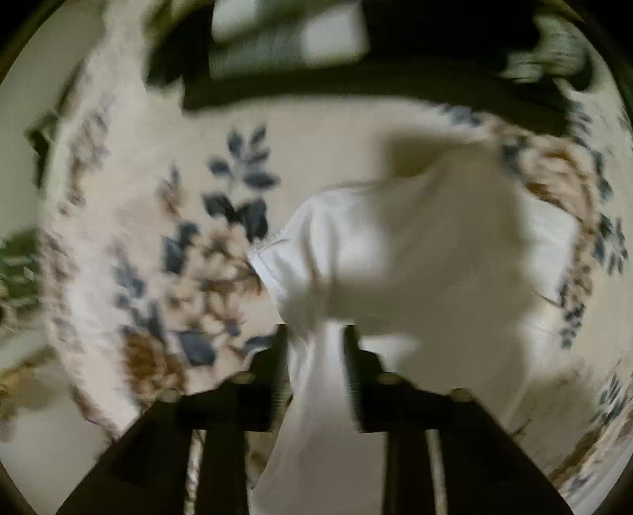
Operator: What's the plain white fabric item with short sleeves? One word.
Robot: Shirt
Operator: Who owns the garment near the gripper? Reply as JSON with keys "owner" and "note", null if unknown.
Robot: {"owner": null, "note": "can't tell from the photo"}
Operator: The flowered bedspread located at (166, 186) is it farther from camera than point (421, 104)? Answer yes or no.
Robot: Yes.
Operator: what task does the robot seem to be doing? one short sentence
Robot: It seems to be handling a white shirt laid on a floral cloth, maybe to fold it.
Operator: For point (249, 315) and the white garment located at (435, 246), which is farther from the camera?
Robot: Point (249, 315).
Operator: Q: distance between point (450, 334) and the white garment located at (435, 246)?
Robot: My estimate is 51 millimeters.
